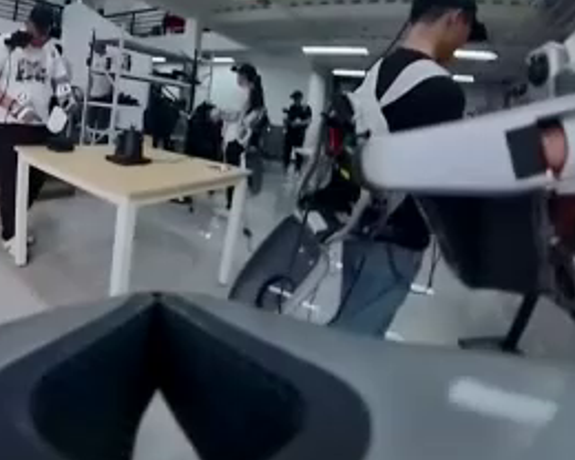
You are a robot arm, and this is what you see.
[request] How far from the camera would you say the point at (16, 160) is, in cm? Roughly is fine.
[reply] approx. 143cm
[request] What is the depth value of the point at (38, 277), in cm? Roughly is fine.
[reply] approx. 154cm
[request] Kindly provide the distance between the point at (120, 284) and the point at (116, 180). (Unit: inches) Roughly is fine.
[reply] approx. 17in
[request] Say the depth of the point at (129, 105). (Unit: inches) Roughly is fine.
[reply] approx. 127in
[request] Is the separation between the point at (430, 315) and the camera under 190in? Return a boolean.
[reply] true
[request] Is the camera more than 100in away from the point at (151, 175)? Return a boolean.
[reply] false
